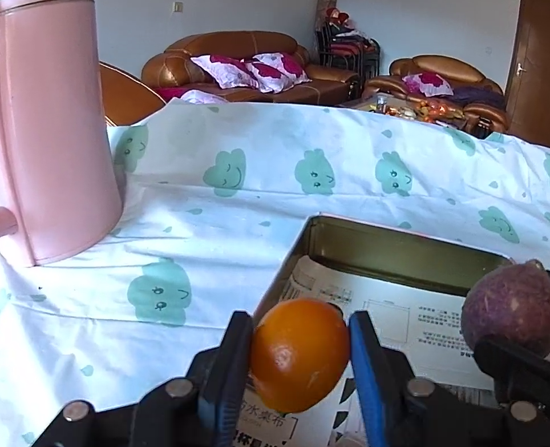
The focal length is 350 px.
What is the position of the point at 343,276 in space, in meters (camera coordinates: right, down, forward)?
(0.050, 0.038, 0.248)

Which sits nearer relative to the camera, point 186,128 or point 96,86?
point 96,86

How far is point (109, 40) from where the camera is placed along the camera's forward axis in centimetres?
202.7

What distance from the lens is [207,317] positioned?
209mm

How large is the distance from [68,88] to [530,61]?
15.198 ft

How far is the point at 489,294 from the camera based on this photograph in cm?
12.1

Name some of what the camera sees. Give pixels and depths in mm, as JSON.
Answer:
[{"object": "purple fruit", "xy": [512, 314], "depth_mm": 109}, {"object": "tall pink kettle", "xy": [24, 117], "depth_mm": 196}, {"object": "paper-lined metal tin", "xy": [389, 246], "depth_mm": 234}]

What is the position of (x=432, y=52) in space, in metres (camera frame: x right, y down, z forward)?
(1.901, -2.144, 3.629)

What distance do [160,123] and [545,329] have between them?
391 mm

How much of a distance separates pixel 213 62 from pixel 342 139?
2250 millimetres

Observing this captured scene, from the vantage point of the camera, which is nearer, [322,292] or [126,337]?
[126,337]

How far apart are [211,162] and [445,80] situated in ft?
12.567

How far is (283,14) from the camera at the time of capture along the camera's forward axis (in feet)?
11.503

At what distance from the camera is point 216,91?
2115 mm

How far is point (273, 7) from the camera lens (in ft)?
10.926

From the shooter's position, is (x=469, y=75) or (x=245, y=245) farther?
(x=469, y=75)

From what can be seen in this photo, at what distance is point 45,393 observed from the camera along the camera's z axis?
5.70 inches

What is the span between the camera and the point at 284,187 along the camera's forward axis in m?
0.366
